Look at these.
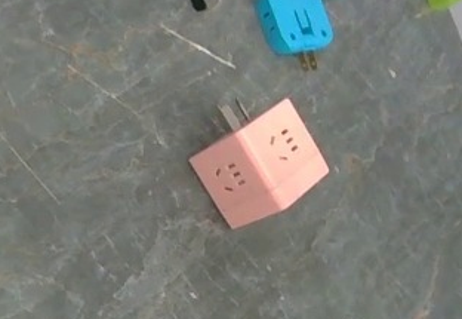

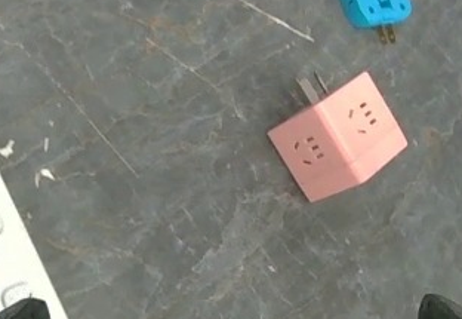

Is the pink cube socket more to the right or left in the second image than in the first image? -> Right.
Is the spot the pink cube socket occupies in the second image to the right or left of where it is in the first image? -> Right.
